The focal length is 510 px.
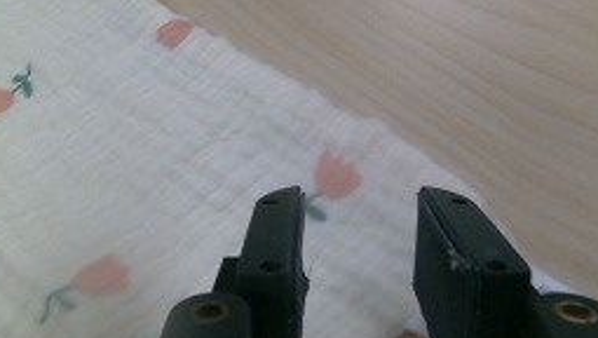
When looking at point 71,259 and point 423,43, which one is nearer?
point 71,259

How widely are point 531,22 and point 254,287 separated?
165 mm

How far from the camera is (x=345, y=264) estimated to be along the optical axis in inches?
5.72

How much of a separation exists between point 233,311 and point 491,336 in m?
0.04

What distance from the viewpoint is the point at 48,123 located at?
19.2 centimetres

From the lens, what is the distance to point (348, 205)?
15.6cm

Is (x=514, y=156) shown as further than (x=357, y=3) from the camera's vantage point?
No

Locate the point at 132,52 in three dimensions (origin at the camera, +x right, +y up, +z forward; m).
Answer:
(-0.066, 0.046, 0.208)

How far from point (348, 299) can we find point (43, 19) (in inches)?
7.19

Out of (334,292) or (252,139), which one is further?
(252,139)

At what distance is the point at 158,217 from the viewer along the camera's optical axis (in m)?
0.16

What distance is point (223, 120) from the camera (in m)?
0.18

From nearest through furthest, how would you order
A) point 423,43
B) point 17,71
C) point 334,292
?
point 334,292, point 423,43, point 17,71

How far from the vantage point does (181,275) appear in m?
0.15

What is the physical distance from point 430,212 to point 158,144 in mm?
114

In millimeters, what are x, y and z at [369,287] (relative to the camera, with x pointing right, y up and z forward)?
(20, -33, 140)

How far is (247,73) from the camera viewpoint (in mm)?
193

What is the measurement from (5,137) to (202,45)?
3.16 inches

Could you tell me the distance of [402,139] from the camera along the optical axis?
0.549 ft

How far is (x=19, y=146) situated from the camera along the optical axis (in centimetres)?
18.8

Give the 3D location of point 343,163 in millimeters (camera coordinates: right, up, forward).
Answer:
(15, 2, 165)

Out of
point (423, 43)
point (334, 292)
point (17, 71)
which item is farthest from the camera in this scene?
point (17, 71)

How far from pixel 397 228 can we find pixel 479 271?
0.08 metres
